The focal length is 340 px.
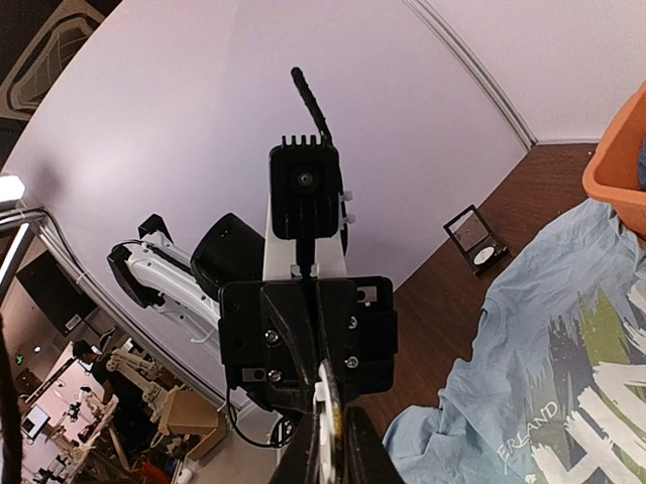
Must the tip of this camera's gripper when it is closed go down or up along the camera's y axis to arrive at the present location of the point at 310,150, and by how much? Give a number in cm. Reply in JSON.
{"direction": "up", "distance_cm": 9.9}

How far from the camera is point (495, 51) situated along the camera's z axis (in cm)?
60.3

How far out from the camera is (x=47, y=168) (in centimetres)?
62.9

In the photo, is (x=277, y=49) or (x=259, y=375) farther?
(x=277, y=49)

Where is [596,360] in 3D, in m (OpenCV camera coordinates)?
(0.269, 0.121, 0.256)

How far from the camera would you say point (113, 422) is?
2.678 m

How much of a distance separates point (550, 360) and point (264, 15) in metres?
0.793

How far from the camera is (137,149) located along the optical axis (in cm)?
65.3

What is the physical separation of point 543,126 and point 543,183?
0.657 ft

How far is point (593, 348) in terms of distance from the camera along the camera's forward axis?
268 mm

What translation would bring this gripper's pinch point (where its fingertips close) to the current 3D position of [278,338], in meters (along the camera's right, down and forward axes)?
(-0.026, -0.006, 0.070)

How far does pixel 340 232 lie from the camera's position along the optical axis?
20.2 cm

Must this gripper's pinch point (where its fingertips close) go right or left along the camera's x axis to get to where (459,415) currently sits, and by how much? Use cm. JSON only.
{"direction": "right", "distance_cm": 13.9}

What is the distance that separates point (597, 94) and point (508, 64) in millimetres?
218

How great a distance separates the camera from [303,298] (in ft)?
0.519

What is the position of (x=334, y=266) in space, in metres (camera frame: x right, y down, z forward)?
(0.004, 0.016, 0.202)

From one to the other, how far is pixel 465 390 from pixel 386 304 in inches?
8.41

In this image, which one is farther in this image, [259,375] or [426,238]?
[426,238]

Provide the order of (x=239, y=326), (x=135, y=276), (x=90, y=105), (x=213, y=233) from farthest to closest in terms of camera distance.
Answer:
1. (x=90, y=105)
2. (x=135, y=276)
3. (x=213, y=233)
4. (x=239, y=326)

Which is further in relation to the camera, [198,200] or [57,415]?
[57,415]

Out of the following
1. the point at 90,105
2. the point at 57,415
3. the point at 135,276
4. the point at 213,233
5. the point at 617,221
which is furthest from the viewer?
the point at 57,415

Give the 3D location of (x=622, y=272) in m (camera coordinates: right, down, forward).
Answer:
(0.337, 0.038, 0.290)

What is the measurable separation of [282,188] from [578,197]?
20.04 inches

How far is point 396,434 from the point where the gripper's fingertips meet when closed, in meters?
0.332

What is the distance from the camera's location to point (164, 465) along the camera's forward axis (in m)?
2.423

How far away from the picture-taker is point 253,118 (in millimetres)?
671

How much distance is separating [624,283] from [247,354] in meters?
0.387
